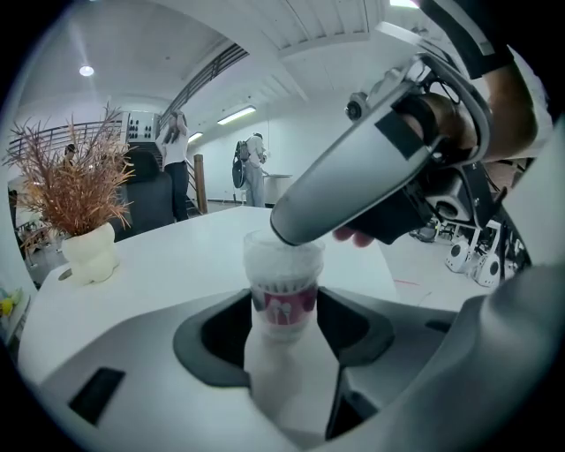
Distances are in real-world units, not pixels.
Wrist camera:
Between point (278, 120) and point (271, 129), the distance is 25 centimetres.
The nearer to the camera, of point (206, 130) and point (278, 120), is point (278, 120).
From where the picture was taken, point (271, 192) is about 303 centimetres away.
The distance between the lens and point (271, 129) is 262 centimetres.
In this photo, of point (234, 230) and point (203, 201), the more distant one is point (203, 201).
